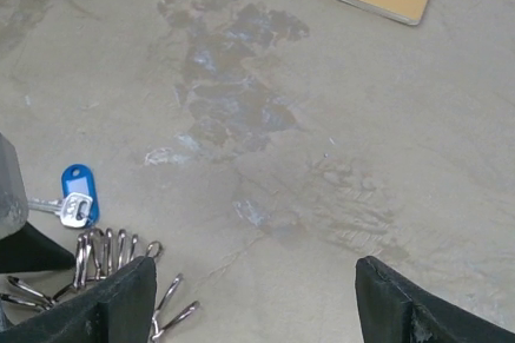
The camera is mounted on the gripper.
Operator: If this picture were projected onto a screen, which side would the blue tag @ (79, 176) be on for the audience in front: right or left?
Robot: left
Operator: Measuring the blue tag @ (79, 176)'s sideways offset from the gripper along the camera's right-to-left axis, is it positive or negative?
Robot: positive
